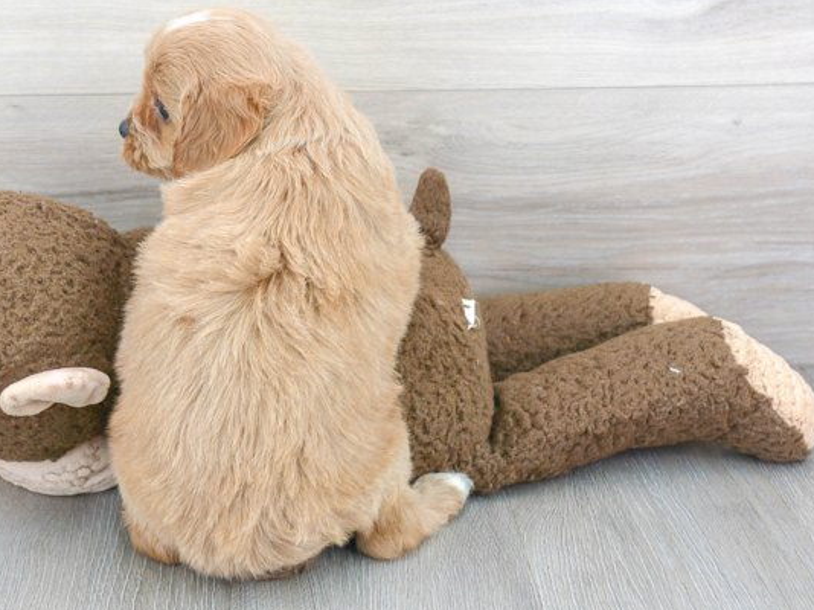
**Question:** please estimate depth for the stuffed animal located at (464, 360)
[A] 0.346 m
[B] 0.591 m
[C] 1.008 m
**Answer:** [B] 0.591 m

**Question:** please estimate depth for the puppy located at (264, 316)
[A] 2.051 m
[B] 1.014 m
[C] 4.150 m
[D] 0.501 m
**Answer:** [D] 0.501 m

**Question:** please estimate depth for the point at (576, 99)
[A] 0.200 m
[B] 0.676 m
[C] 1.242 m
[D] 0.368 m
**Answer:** [B] 0.676 m

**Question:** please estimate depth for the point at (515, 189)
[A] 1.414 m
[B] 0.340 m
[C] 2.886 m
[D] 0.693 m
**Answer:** [D] 0.693 m

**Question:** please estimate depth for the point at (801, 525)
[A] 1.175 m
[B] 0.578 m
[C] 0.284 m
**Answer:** [B] 0.578 m

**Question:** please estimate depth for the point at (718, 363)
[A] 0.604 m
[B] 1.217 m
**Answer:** [A] 0.604 m

